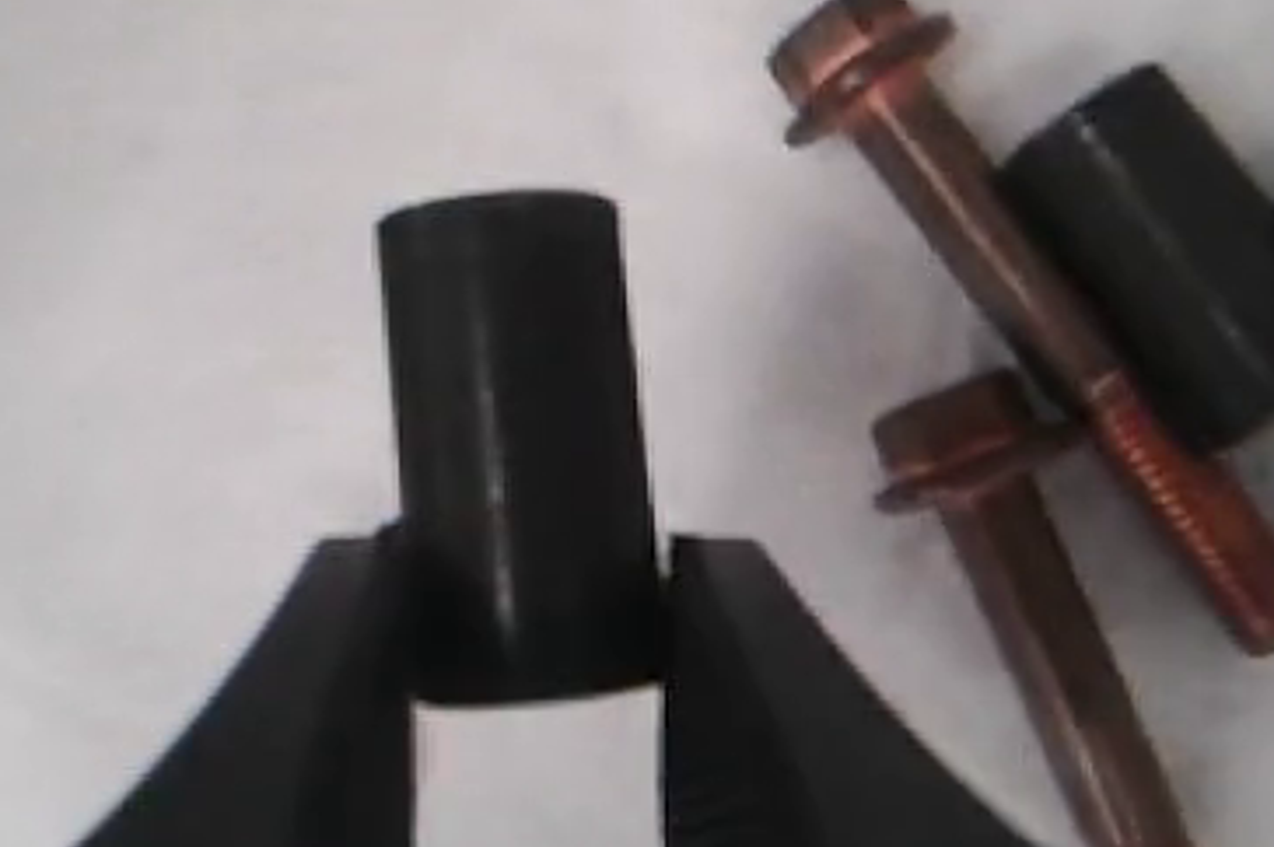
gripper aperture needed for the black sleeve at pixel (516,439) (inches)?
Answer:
0.7
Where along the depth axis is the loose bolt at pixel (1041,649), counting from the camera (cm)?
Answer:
17.0
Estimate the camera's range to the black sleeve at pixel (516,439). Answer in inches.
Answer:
4.5
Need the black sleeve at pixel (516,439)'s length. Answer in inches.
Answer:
1.3
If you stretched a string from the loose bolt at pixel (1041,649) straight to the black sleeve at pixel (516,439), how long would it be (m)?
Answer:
0.081
